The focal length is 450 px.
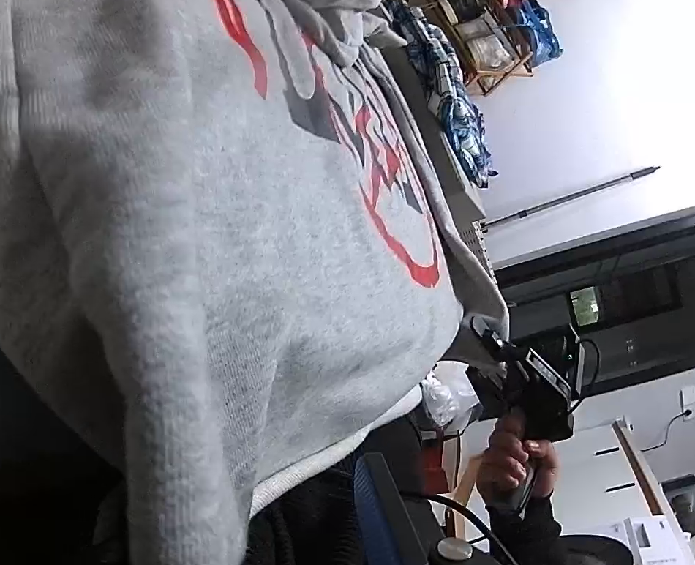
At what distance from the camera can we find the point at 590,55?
4.375 feet

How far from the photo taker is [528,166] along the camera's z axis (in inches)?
56.73

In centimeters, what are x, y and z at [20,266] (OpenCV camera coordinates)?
(-5.5, -0.5, 6.2)

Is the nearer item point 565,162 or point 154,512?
point 154,512

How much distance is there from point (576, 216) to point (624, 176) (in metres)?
0.245

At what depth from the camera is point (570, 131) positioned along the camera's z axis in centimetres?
138.3

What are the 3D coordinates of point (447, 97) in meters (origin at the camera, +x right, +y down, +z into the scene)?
(0.127, -0.228, 0.513)

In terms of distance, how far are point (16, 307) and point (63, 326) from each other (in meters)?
0.010

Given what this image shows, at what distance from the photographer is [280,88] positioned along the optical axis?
0.202 meters

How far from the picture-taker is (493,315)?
524 mm

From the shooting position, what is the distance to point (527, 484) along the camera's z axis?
0.461 meters

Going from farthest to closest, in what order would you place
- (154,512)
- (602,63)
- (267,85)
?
(602,63) > (267,85) > (154,512)

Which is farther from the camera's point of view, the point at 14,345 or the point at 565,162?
the point at 565,162

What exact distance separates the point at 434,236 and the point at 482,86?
1.249m

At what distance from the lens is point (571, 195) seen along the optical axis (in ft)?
4.590

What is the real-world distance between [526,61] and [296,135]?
58.46 inches

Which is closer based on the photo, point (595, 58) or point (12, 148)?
point (12, 148)

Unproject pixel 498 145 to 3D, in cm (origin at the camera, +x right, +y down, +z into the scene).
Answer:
(53.6, -48.9, 147.1)

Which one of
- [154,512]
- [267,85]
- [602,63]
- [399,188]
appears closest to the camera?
[154,512]

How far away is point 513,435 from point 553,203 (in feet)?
3.855

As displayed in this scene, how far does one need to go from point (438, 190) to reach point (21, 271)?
47.5 centimetres

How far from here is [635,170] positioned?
131.0 cm

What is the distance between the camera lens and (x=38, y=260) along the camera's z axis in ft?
0.207
